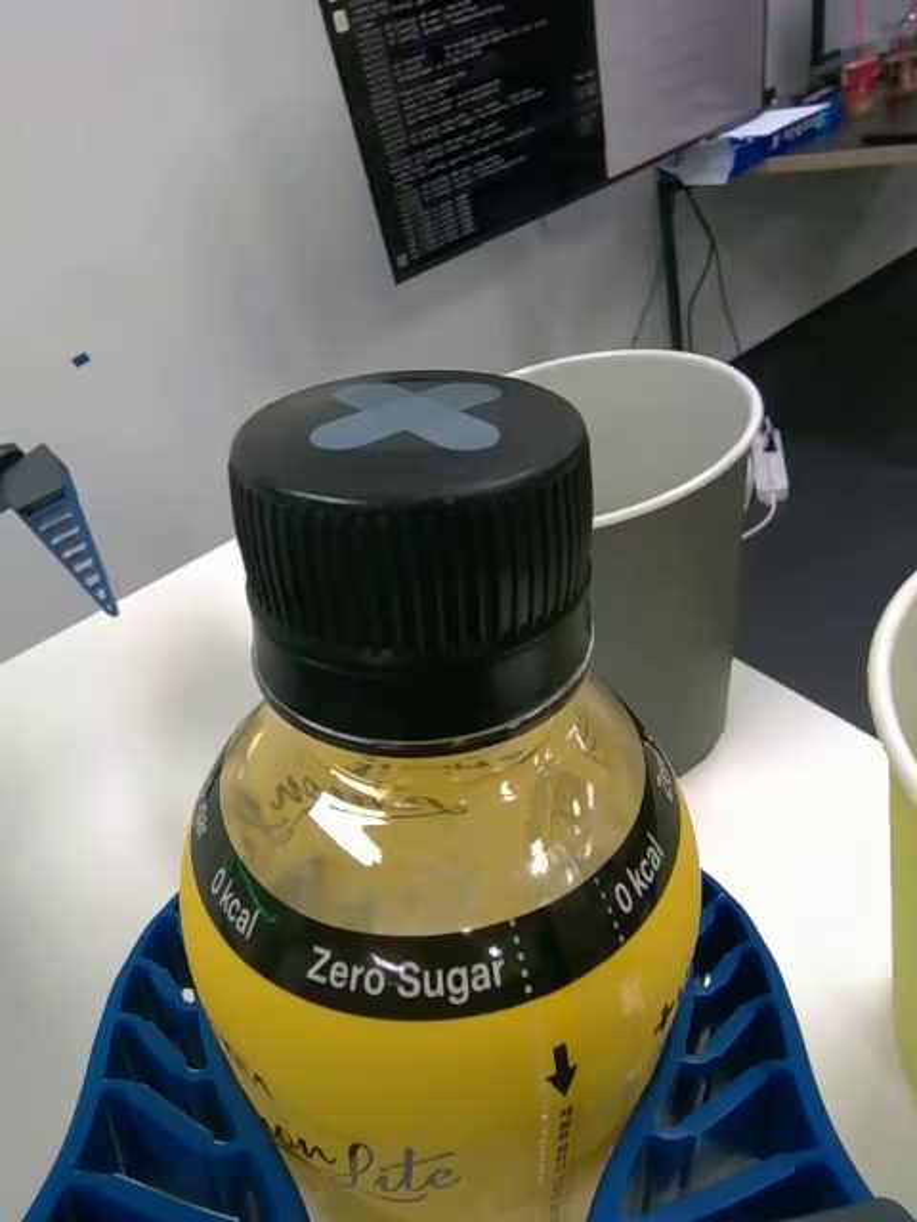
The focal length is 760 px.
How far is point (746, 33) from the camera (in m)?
1.681
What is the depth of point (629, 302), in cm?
220.5
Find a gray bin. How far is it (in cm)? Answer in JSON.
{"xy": [669, 455], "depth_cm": 49.9}
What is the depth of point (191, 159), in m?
1.431
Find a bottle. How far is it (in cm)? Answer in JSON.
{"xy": [434, 905], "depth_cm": 8.2}
